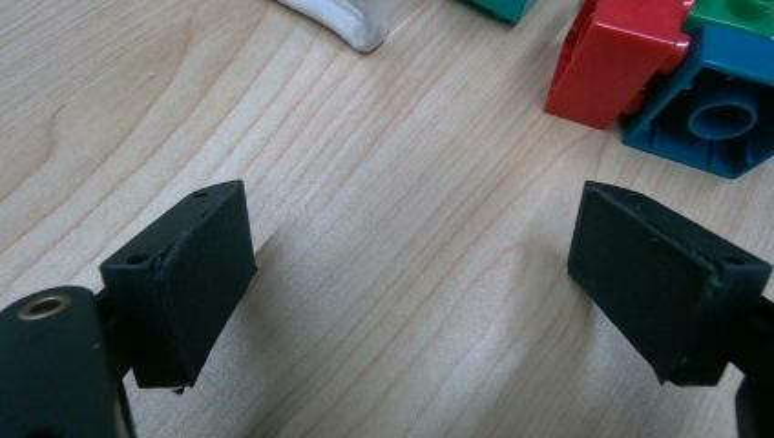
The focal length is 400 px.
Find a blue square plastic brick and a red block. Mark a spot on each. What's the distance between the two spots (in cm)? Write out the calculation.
Blue square plastic brick: at (701, 123), depth ≈ 10.4 cm
Red block: at (625, 44), depth ≈ 9.4 cm
Offset across the image ≈ 3.1 cm
Depth offset = 10.4 − 9.4 = 1.0 cm
Total distance = √(offset across the image² + depth offset²) = √(3.1² + 1.0²) = 3.3 cm
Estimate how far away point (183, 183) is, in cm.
10.9
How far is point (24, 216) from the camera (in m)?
0.104
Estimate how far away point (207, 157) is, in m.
0.112
